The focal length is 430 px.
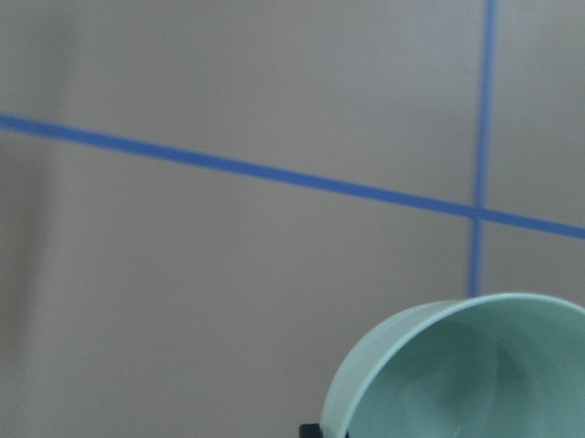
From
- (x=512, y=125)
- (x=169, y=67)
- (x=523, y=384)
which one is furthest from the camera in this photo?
(x=512, y=125)

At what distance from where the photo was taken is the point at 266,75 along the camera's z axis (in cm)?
34.4

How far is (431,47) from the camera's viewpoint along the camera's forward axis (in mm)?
379

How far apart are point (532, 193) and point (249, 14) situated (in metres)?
0.295

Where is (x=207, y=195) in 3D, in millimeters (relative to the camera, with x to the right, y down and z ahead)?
(-66, -20, 325)

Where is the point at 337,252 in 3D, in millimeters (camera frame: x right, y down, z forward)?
(36, 25, 343)

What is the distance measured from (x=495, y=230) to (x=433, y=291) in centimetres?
8.2

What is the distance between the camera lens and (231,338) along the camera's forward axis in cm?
32.0

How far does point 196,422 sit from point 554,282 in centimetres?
32.9

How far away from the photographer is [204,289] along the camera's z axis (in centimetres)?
31.9

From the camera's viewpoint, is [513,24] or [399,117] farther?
[513,24]

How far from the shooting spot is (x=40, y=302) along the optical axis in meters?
0.294

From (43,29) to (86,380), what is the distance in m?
0.256

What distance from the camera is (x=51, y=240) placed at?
29.9 centimetres

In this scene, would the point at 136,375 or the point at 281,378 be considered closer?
the point at 136,375

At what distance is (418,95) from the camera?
1.219 feet

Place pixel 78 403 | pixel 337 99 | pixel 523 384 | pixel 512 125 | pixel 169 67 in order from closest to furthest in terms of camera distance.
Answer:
1. pixel 523 384
2. pixel 78 403
3. pixel 169 67
4. pixel 337 99
5. pixel 512 125

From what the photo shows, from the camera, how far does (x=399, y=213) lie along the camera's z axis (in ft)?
1.173

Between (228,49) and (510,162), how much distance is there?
26.7 centimetres

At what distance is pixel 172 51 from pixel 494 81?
285mm

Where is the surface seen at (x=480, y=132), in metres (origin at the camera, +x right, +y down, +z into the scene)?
(0.168, -0.080, 0.382)

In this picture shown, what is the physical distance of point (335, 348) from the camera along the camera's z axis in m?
0.336

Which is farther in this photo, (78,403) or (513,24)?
(513,24)
